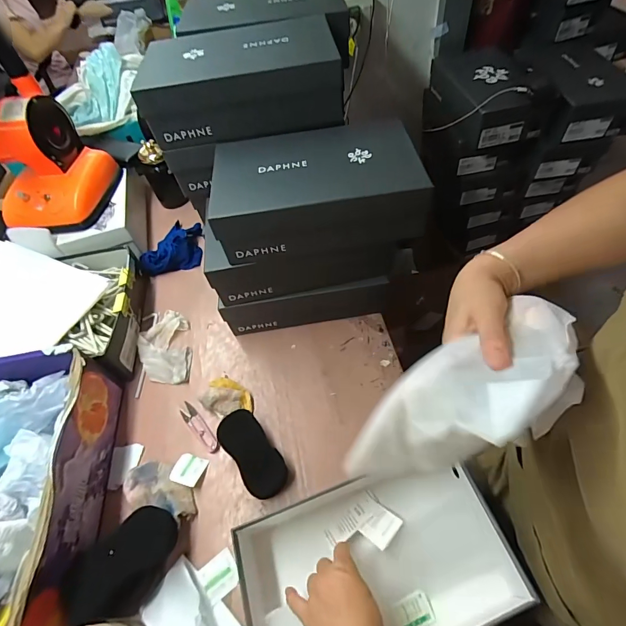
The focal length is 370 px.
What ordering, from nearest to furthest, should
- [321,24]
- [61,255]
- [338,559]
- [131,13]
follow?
[338,559] < [321,24] < [61,255] < [131,13]

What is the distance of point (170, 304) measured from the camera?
788 millimetres

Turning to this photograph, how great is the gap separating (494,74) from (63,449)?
1124 mm

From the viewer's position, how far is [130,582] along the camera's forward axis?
500 millimetres

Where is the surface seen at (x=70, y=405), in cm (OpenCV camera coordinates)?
(-32.6, 12.3, 52.6)

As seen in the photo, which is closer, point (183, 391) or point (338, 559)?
point (338, 559)

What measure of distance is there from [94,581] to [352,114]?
1125 millimetres

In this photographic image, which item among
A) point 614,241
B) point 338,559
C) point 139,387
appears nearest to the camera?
point 614,241

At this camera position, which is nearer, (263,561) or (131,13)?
(263,561)

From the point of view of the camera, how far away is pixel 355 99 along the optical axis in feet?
3.312

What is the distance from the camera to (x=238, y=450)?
57.3 centimetres

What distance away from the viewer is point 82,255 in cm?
76.4

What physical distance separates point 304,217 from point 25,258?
0.579 m

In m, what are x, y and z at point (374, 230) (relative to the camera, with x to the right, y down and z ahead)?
(0.091, -0.122, 0.535)

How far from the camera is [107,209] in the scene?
79.4 cm

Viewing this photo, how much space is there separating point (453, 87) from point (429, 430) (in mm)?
963

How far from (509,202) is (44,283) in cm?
113.2

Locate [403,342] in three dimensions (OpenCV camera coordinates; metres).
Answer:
(0.337, 0.106, 1.375)

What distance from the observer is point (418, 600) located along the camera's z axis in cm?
47.4

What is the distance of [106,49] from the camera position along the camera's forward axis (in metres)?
0.903

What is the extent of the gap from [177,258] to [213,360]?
0.258 m

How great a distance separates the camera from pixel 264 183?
51.5cm

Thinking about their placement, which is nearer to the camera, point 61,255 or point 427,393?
point 427,393
